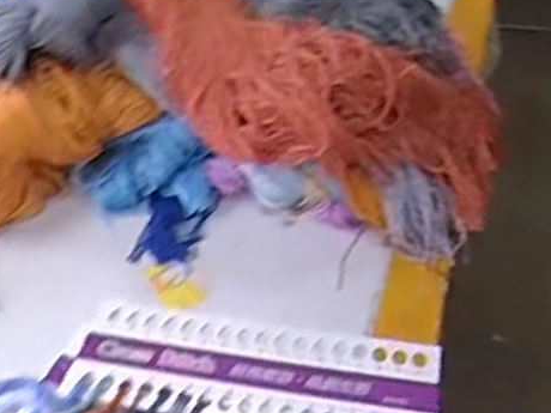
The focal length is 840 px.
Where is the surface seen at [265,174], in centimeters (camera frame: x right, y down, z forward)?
(-0.8, -2.7, 68.7)

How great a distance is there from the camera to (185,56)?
66.2 centimetres

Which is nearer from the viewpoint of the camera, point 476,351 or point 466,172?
point 466,172

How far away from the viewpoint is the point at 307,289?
2.085 feet

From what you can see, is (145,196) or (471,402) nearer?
(145,196)

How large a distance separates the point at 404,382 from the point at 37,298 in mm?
269

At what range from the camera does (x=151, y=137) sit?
0.697 meters

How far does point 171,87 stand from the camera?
66.4cm

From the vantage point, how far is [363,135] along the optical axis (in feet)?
2.056

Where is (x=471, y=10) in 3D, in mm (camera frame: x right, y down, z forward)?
(245, -246, 1039)

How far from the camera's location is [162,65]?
661 millimetres

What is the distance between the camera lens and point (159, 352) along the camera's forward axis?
0.591 meters

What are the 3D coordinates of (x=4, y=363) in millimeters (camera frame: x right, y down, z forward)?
(-184, 106, 584)

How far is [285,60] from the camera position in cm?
64.7

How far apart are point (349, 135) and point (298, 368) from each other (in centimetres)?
17.0

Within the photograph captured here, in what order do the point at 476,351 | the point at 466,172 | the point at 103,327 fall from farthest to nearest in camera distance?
the point at 476,351, the point at 466,172, the point at 103,327

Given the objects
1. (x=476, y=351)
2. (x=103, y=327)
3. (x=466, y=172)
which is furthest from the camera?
(x=476, y=351)

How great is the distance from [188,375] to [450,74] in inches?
13.12

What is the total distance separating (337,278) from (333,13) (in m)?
0.222

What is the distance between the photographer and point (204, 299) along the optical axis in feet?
2.043

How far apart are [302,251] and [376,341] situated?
99 millimetres

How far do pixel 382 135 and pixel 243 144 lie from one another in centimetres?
10.6

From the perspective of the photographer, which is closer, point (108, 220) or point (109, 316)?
point (109, 316)
